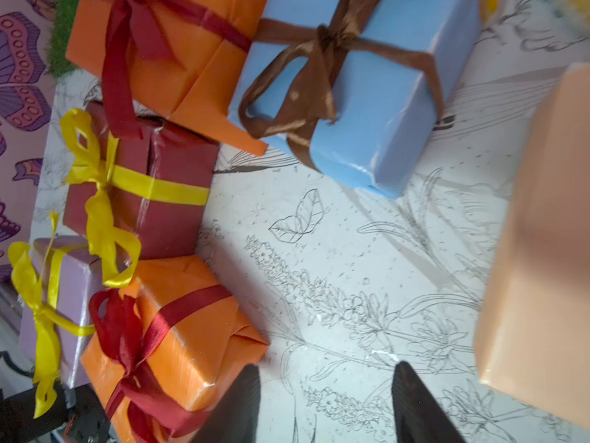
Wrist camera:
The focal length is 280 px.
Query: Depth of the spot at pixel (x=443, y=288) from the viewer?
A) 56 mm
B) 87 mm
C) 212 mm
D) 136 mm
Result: C
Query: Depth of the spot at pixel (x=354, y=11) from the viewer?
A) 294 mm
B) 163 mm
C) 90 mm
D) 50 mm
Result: B
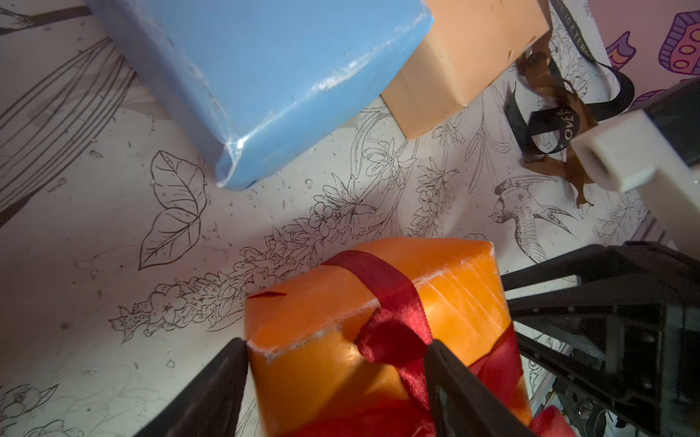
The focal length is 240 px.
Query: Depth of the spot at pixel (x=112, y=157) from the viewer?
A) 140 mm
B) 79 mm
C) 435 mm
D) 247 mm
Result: A
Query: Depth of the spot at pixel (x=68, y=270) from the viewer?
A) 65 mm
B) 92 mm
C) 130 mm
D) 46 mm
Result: C
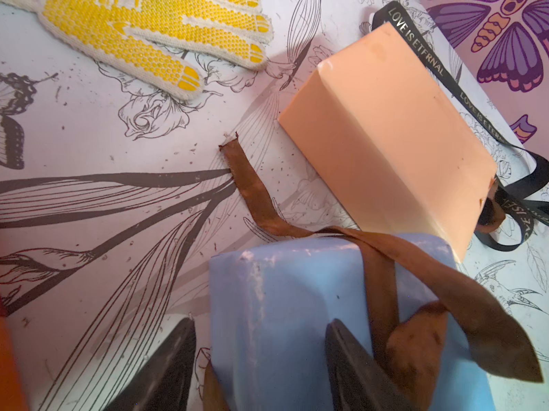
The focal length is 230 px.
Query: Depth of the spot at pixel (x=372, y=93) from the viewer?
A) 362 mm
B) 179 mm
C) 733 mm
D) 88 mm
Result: B
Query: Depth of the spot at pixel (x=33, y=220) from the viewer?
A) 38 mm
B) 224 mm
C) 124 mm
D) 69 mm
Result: C
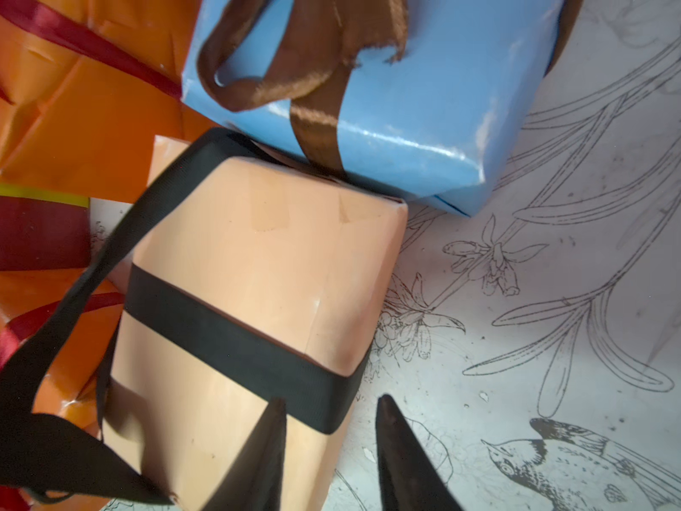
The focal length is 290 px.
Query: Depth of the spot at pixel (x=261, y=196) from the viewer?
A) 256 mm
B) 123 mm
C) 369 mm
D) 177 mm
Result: B
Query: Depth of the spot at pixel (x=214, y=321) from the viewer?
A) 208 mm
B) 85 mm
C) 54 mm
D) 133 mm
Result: D
